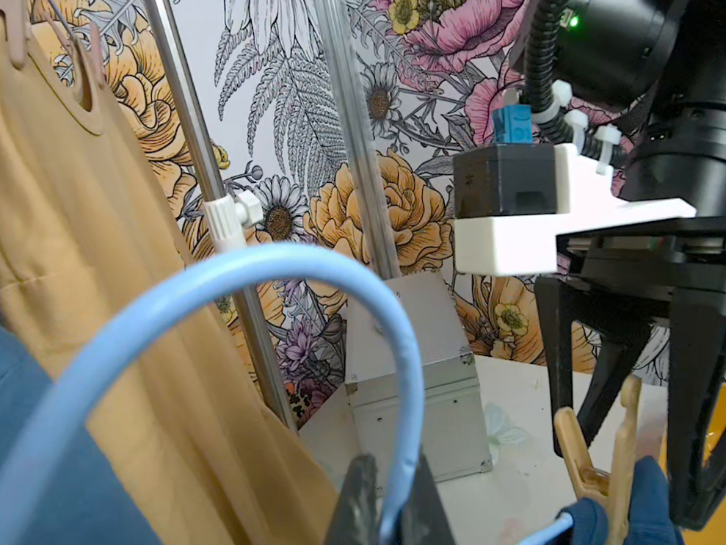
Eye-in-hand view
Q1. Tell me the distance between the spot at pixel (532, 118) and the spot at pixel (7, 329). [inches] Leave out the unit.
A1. 7.3

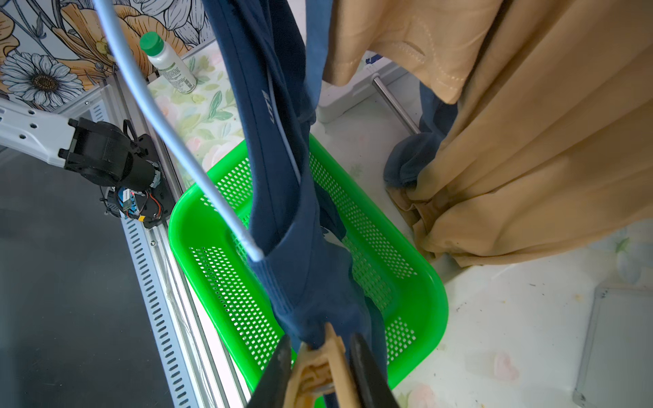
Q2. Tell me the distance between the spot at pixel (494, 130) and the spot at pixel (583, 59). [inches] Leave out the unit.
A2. 2.4

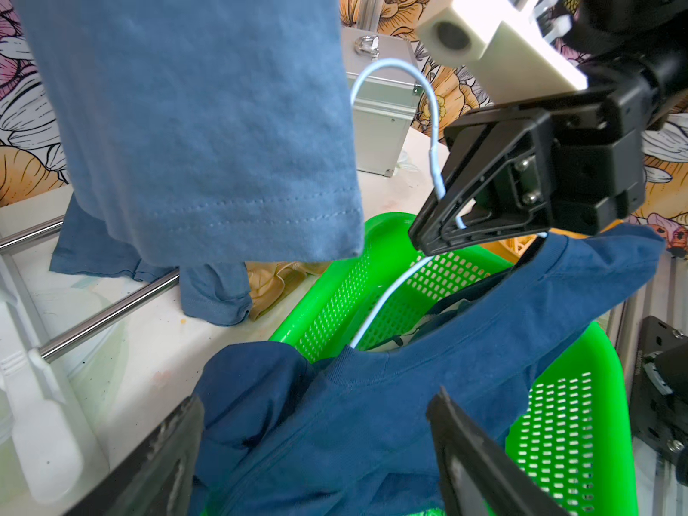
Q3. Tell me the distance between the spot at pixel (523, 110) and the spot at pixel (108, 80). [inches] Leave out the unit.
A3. 8.0

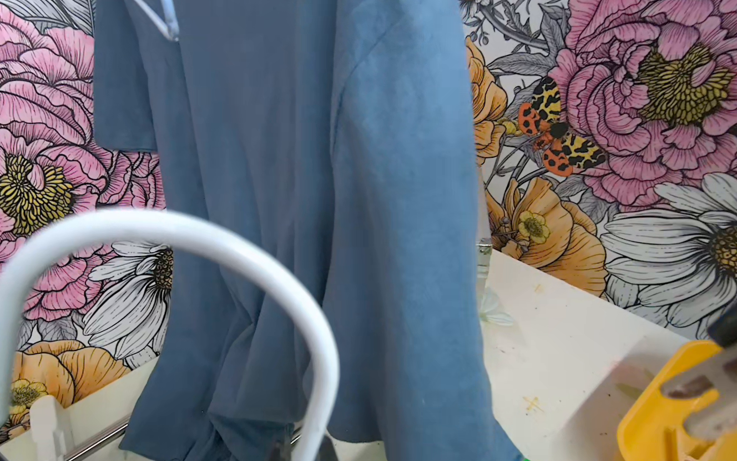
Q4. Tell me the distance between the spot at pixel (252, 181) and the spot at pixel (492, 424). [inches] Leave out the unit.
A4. 8.7

